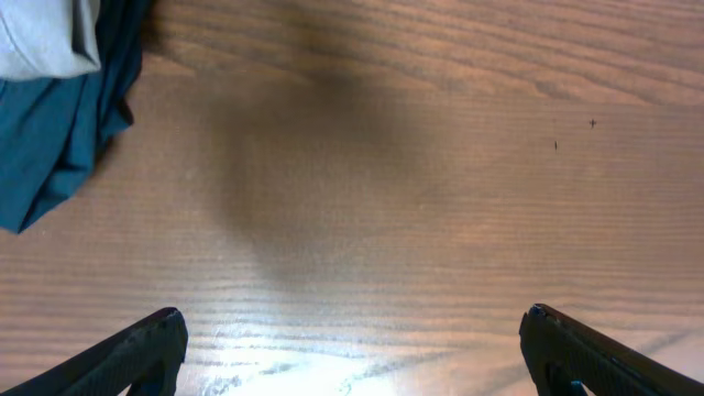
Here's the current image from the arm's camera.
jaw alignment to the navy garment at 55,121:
left 146 mm, then up 30 mm
